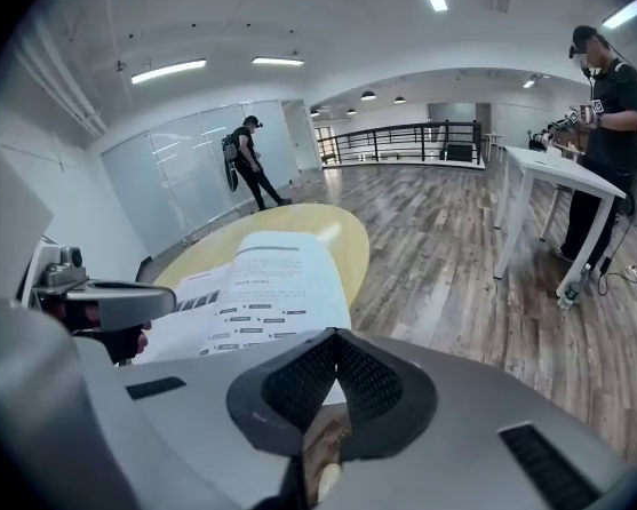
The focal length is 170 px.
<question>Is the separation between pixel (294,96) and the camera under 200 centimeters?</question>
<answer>No</answer>
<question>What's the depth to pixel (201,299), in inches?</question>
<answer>10.7 inches</answer>
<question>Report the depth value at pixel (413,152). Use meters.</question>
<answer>3.720 meters</answer>
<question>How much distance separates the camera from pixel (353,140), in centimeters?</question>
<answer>438.1 centimeters</answer>
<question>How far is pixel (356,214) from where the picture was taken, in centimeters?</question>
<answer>205.2 centimeters</answer>
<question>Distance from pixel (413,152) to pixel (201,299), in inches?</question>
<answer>203.3 inches</answer>
